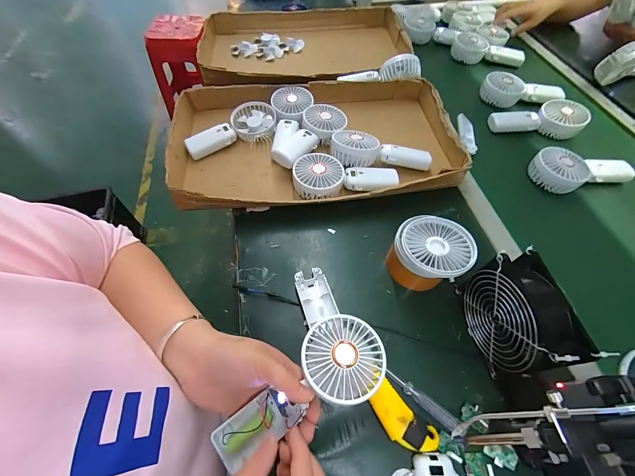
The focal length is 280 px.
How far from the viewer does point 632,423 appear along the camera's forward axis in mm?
175

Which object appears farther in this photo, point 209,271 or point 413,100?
point 209,271

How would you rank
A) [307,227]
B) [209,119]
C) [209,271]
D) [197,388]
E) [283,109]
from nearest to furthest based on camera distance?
1. [197,388]
2. [307,227]
3. [283,109]
4. [209,119]
5. [209,271]

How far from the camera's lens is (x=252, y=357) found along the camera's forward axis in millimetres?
269

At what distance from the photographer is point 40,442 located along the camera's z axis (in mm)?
167

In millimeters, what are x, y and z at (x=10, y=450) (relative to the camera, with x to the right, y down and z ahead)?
(-173, 120, 157)

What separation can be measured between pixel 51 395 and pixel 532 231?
720 mm

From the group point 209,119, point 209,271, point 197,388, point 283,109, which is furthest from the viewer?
point 209,271

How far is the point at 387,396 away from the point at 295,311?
0.15 m

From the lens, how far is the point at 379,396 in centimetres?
32.3

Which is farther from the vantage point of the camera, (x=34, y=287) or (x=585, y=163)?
(x=585, y=163)

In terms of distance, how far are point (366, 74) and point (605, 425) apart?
2.148ft

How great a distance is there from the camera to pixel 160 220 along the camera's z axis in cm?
172.9

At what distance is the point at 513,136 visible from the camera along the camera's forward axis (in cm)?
59.1

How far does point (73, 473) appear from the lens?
176 mm

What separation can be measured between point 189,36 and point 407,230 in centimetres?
156.3

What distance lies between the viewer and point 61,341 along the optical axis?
7.71 inches

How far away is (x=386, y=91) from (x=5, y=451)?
2.402 feet

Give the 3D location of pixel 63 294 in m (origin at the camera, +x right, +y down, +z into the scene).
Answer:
(-0.193, 0.043, 0.211)

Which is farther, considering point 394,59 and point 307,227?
point 394,59

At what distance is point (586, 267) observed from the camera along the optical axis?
1.646ft

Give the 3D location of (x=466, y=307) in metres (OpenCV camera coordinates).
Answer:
(0.199, 0.093, 0.371)

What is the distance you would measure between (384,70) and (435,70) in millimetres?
305
